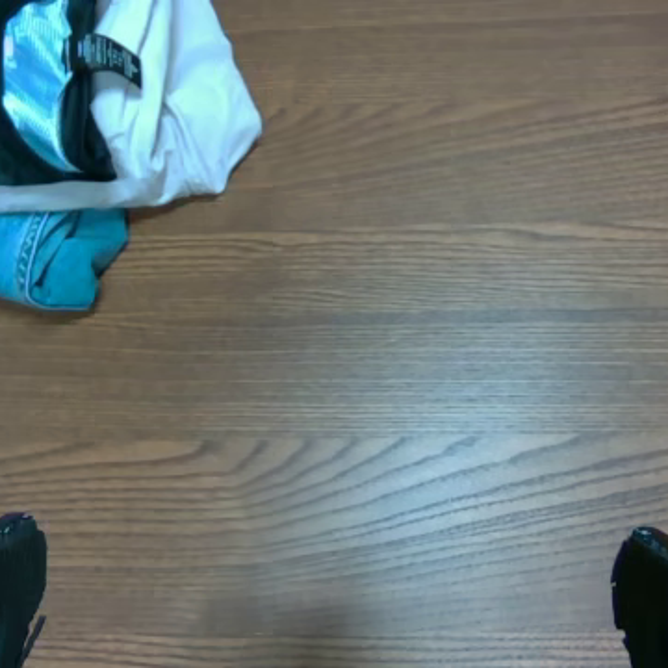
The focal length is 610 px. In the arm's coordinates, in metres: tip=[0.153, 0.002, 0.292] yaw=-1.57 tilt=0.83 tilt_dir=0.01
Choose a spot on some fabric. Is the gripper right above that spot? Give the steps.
Fabric: at (28, 258)
Where the gripper would land: (338, 567)
Error right in the image ≈ -0.217 m
Error up in the image ≈ 0.197 m
Image right, in the arm's axes = (cos(yaw), sin(yaw)) = (cos(-1.57), sin(-1.57)) = (0.001, -1.000)
Image up, in the arm's axes = (-sin(yaw), cos(yaw)) = (1.000, 0.001)
Move = error right × image right + error up × image up = -0.217 × (0.001, -1.000) + 0.197 × (1.000, 0.001) = (0.197, 0.217) m
Target = tip + move = (0.153, 0.002) + (0.197, 0.217) = (0.350, 0.219) m
Distance to move = √(0.197² + 0.217²) = 0.293 m
Lined up (within 0.02 m)? 0.293 ≥ 0.02, so no
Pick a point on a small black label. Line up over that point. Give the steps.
Small black label: at (95, 54)
Where the gripper would land: (338, 567)
Error right in the image ≈ -0.163 m
Error up in the image ≈ 0.316 m
Image right, in the arm's axes = (cos(yaw), sin(yaw)) = (cos(-1.57), sin(-1.57)) = (0.001, -1.000)
Image up, in the arm's axes = (-sin(yaw), cos(yaw)) = (1.000, 0.001)
Move = error right × image right + error up × image up = -0.163 × (0.001, -1.000) + 0.316 × (1.000, 0.001) = (0.316, 0.163) m
Target = tip + move = (0.153, 0.002) + (0.316, 0.163) = (0.469, 0.165) m
Distance to move = √(0.316² + 0.163²) = 0.356 m
Lined up to begin with (within 0.02 m)? 0.356 ≥ 0.02, so no
